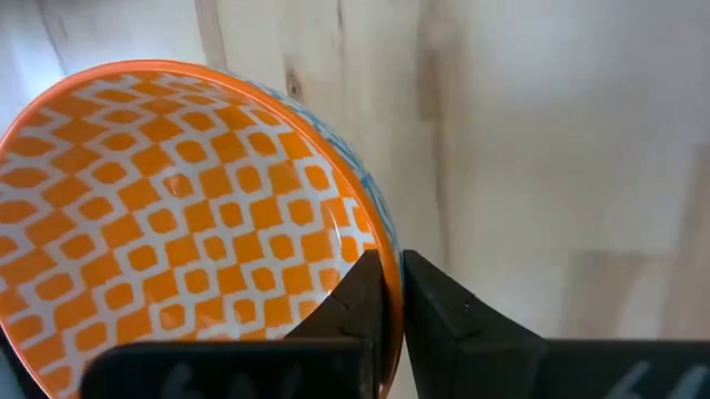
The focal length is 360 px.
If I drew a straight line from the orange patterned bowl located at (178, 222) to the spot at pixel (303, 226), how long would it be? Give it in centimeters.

5.0 cm

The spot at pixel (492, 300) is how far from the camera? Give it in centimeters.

18.4 cm

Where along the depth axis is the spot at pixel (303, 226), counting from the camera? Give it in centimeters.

14.0 cm

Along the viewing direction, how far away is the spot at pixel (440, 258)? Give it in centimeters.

18.4 cm

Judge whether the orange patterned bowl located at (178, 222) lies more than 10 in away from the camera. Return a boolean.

false

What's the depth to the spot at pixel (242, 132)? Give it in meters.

0.125 m

